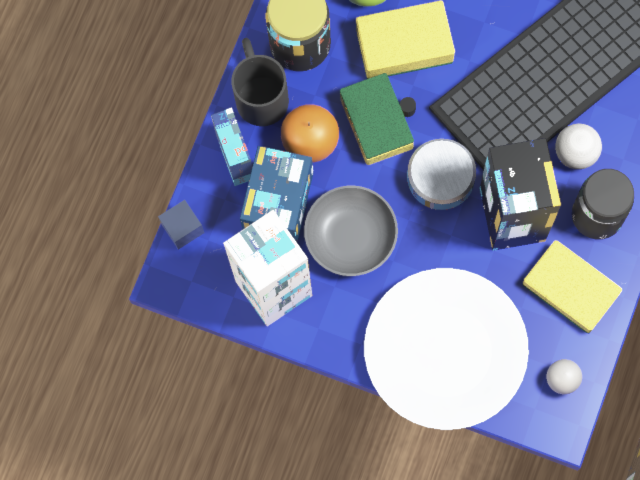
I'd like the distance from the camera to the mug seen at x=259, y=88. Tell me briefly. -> Approximately 7.1 ft.
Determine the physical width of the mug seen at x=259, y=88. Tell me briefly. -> 0.2 ft or so.
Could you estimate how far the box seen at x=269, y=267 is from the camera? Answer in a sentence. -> It's 6.3 ft away.
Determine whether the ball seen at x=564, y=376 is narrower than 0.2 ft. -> yes
